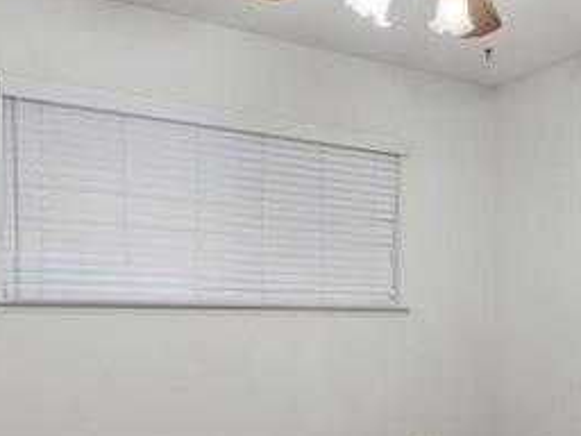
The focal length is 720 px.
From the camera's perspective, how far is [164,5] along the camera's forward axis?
11.0 ft

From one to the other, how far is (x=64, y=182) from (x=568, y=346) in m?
2.38

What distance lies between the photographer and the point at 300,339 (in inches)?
138

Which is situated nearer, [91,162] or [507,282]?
[91,162]

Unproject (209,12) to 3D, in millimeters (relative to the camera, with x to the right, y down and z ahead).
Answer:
(-309, -858, 3382)

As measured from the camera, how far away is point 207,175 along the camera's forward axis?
3.45 m

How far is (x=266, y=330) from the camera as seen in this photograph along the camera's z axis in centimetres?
344

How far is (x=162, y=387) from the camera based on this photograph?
10.6 feet

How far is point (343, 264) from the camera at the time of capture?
3.67 metres

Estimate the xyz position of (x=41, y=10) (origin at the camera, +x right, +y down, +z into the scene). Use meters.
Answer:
(-0.93, -0.79, 3.24)

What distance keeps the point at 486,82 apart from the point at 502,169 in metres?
0.48

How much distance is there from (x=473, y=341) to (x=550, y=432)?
2.23 ft

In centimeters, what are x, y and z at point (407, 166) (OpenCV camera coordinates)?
(63, -27, 386)

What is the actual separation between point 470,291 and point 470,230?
0.34m

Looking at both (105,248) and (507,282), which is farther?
(507,282)

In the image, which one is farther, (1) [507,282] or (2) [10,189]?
(1) [507,282]

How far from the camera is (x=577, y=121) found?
3455 mm

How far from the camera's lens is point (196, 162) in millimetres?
3439

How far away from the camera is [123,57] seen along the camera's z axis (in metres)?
3.34

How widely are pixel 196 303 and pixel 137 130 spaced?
77 centimetres

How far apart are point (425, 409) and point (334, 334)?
2.21ft
